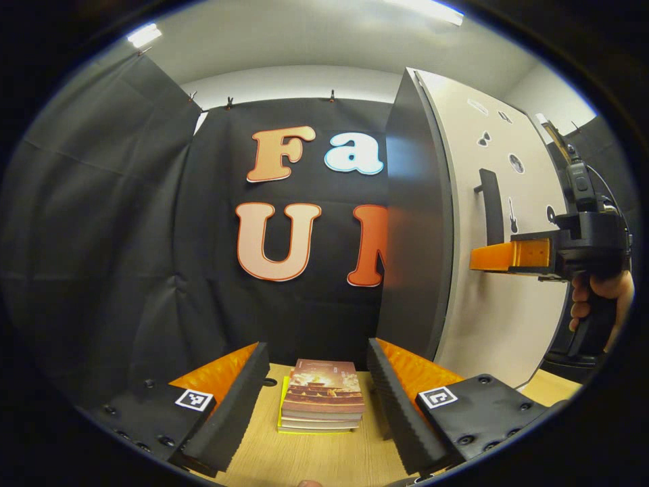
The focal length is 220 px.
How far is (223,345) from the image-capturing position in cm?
75.6

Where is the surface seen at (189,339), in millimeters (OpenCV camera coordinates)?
(-552, 450, 684)

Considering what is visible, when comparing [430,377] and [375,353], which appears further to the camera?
[375,353]

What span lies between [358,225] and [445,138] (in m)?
0.500

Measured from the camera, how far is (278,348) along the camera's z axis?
2.365ft

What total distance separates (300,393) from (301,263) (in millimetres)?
486

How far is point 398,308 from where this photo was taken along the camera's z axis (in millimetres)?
438

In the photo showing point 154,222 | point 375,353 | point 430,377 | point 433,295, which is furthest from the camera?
point 154,222

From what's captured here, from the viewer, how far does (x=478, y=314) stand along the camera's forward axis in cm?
24.5

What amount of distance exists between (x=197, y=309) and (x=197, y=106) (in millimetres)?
1204

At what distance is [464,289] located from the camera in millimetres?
252

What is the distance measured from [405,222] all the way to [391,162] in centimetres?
26.7

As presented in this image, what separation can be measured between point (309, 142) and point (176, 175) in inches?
24.36

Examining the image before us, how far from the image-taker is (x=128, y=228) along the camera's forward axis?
53.4 cm

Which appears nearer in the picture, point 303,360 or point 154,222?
point 303,360

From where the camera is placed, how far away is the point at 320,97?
87.7 cm

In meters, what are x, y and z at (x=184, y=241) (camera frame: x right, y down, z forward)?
(-0.570, -0.013, 0.749)

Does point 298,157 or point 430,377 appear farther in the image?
point 298,157

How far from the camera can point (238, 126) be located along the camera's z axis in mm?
858

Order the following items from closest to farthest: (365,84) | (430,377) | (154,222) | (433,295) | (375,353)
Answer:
1. (430,377)
2. (375,353)
3. (433,295)
4. (154,222)
5. (365,84)

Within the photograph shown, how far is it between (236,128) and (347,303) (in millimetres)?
1015

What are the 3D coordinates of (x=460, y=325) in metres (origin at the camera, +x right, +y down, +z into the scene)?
(0.199, 0.133, 0.247)

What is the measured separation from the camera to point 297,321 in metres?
0.721
